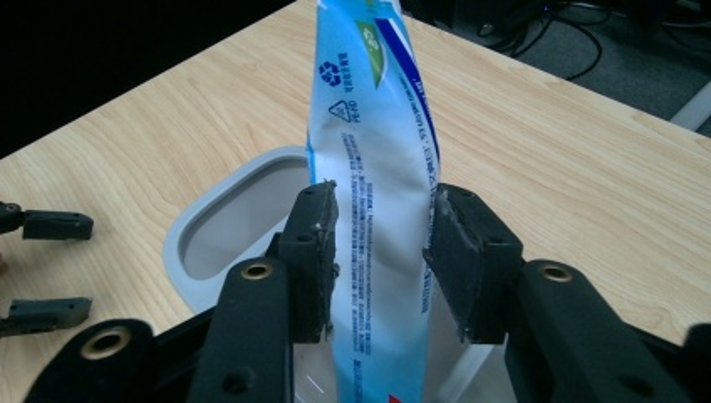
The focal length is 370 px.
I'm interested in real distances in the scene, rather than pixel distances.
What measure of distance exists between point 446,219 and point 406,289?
0.127 ft

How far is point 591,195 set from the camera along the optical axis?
25.9 cm

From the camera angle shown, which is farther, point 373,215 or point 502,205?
point 502,205

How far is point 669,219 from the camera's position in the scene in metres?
0.243

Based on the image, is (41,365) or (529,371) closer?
(529,371)

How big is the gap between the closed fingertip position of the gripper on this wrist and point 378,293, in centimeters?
2.4

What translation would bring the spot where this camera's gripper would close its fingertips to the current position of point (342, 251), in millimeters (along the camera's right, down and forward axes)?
(-12, 8, -9)

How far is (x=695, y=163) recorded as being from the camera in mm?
267

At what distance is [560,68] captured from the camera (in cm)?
133.4

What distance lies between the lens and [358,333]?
0.409 ft

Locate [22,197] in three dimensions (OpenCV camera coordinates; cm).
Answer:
(-29.0, -0.3, 31.6)

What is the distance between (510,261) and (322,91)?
0.060 meters

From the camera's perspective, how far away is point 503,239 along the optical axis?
72 mm

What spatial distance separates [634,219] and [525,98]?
0.136 meters

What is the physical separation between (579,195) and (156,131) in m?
0.367

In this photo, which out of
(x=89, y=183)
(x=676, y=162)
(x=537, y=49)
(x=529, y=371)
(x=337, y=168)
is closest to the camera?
(x=529, y=371)

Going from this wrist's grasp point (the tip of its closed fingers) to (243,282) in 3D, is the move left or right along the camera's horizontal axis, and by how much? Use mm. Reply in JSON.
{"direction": "left", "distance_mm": 29}

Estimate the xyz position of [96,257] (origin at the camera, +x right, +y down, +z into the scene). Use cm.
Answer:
(-19.4, 4.3, 27.2)

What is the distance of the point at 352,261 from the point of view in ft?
0.354

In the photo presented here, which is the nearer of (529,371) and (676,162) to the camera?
(529,371)

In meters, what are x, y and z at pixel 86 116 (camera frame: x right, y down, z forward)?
(-0.277, -0.087, 0.373)

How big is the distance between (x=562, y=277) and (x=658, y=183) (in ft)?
0.864

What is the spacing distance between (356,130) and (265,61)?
34.0cm

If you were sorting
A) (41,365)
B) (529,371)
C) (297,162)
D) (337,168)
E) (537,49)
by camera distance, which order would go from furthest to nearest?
(537,49), (41,365), (297,162), (337,168), (529,371)

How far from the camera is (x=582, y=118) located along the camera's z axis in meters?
0.304

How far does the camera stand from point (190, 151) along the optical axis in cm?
32.6

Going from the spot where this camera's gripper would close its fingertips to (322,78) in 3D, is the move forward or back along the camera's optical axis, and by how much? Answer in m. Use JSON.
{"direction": "back", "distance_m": 0.021}
